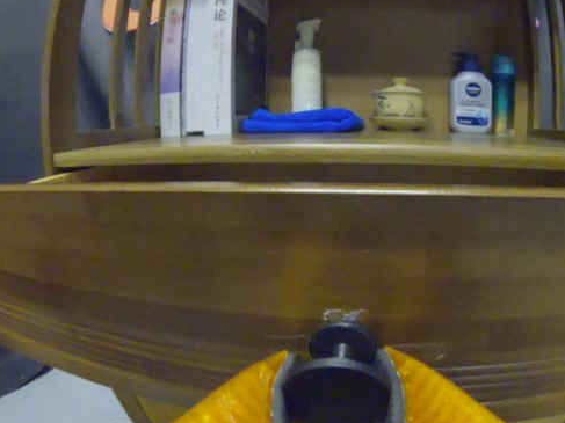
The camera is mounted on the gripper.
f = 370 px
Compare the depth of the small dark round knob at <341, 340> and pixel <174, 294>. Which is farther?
Pixel <174, 294>.
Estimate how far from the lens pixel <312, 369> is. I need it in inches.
4.1 in.
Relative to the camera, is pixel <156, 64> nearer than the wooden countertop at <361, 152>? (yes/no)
No.
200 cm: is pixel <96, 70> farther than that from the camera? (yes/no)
No.
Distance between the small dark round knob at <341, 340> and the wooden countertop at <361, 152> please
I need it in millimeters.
140 mm.
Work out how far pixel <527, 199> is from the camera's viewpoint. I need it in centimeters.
11.0 cm.
